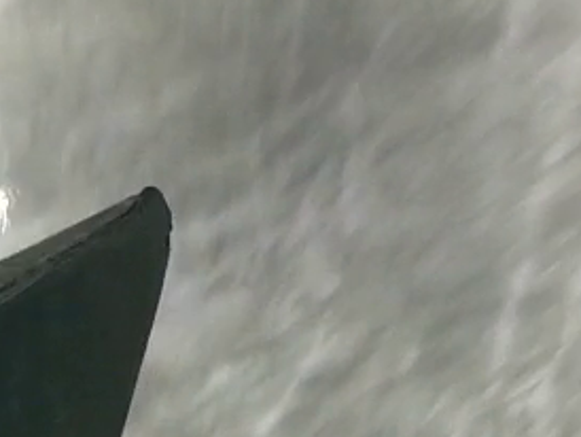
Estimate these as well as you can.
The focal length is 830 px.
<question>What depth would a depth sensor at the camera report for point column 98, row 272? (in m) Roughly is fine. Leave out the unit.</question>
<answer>0.13</answer>
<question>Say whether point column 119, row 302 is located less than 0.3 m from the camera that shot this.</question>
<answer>yes</answer>
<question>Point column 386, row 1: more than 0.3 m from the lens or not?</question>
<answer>no</answer>
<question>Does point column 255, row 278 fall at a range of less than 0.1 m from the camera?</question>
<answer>no</answer>
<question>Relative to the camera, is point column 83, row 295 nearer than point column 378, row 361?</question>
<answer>yes</answer>
